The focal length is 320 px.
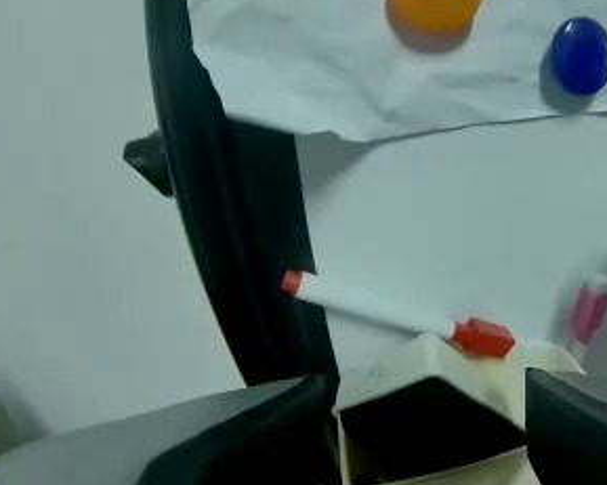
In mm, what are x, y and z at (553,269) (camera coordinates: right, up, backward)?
(114, -15, -116)

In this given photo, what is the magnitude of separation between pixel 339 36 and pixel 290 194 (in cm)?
5.4

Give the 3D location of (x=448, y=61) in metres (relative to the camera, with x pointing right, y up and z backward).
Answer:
(0.044, 0.060, -0.086)

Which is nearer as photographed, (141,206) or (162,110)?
(162,110)

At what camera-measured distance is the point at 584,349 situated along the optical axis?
13.0 cm

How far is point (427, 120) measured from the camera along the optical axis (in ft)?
0.31

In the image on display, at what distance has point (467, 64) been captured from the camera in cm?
8.5

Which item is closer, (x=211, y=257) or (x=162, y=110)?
(x=162, y=110)

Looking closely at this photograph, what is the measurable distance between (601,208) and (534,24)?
3.57 inches

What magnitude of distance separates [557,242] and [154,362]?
0.21 m

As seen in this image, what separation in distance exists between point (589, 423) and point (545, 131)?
0.337ft

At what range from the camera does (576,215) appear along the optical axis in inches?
4.09

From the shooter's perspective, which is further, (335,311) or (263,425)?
(335,311)

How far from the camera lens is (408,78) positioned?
9.0cm

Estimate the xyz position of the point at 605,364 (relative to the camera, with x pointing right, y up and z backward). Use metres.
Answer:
(0.192, -0.090, -0.141)

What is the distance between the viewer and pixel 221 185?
0.368 ft

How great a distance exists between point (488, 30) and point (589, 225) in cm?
10.1

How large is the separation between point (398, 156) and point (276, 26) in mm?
57

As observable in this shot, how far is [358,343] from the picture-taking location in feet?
0.47

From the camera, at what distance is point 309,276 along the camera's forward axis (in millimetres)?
124

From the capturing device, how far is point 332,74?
9.0 cm
